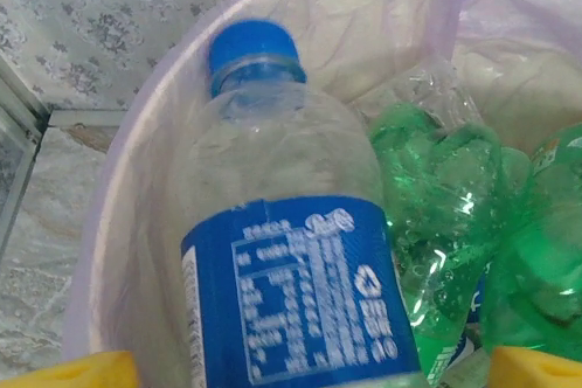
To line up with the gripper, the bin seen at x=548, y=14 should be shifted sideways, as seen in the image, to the left.
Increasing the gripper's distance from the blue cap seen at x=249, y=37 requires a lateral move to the right.
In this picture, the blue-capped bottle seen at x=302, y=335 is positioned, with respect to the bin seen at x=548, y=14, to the left.
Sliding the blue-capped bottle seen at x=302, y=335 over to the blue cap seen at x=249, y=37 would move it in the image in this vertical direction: up.
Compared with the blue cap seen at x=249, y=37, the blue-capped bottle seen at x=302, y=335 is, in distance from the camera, closer.
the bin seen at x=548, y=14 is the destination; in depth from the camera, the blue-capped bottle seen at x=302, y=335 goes farther
